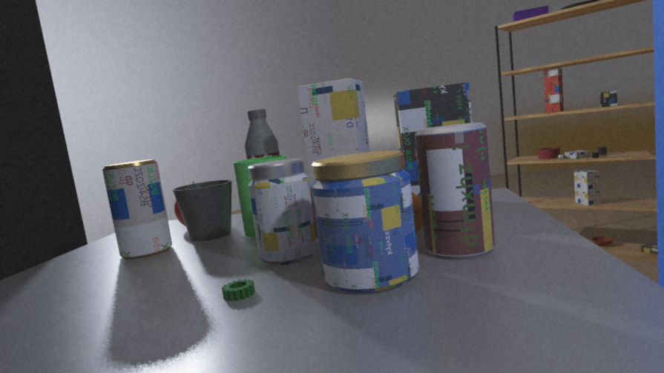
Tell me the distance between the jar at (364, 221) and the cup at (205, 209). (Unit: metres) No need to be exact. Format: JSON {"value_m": 0.32}
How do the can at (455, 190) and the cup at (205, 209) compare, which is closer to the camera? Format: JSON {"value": "can"}
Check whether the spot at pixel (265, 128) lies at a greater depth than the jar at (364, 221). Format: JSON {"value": true}
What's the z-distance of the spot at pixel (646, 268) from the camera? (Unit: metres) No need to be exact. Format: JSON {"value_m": 1.88}
